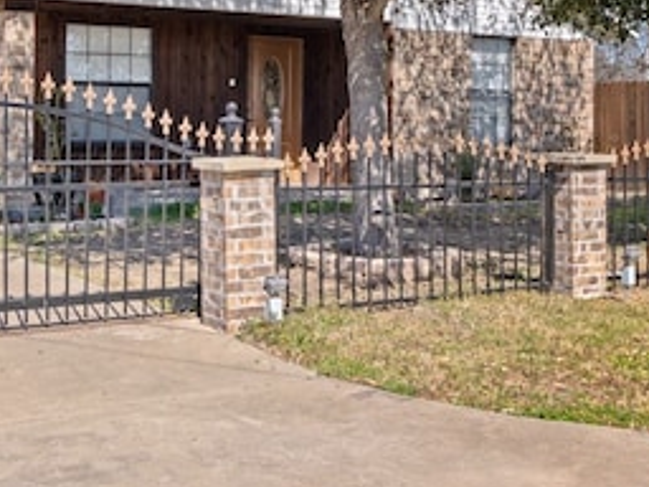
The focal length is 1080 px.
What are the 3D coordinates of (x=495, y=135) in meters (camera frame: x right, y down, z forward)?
(2.81, -1.79, 17.81)

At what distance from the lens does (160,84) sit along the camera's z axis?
14.8 metres

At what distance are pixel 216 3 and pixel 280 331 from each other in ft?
28.7

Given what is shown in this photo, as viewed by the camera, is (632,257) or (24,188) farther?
(632,257)

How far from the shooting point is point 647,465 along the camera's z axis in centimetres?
464

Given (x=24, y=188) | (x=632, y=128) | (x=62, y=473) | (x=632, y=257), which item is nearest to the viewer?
(x=62, y=473)

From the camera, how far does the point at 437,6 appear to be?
46.6ft

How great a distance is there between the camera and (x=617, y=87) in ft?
67.7

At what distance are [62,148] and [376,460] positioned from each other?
32.4ft

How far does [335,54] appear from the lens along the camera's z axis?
16671mm

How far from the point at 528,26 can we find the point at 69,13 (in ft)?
25.6

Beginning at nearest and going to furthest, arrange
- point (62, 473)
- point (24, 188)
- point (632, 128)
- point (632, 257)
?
point (62, 473) → point (24, 188) → point (632, 257) → point (632, 128)

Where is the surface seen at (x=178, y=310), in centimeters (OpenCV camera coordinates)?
(-104, 47, 768)

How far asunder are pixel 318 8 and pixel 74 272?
24.0 feet

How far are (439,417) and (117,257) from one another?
246 inches

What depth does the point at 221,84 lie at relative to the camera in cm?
1541

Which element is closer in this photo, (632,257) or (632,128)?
(632,257)

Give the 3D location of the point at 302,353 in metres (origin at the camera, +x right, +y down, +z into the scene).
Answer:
(-0.13, 0.66, 6.55)

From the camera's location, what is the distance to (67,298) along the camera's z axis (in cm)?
717

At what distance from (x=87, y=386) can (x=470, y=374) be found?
209 centimetres

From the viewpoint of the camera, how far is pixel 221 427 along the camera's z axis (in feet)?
16.8

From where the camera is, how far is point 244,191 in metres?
6.95
